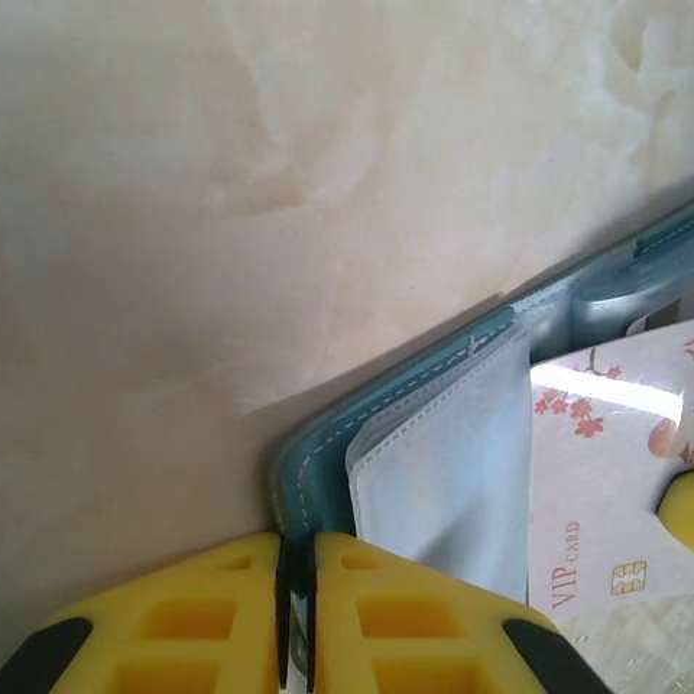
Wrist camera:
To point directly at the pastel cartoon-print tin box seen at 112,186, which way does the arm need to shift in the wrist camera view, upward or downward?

The camera can't see the pastel cartoon-print tin box from here.

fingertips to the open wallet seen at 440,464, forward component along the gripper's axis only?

I'd say 12 mm.

